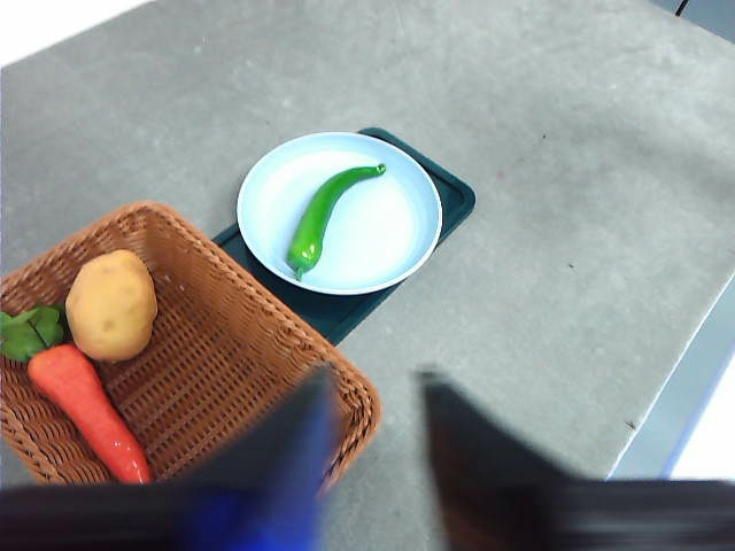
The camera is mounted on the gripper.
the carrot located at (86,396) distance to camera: 0.38m.
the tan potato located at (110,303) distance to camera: 0.40m.
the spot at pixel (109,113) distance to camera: 0.59m.
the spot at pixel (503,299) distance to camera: 0.50m.
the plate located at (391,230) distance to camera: 0.54m.
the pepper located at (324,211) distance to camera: 0.52m.
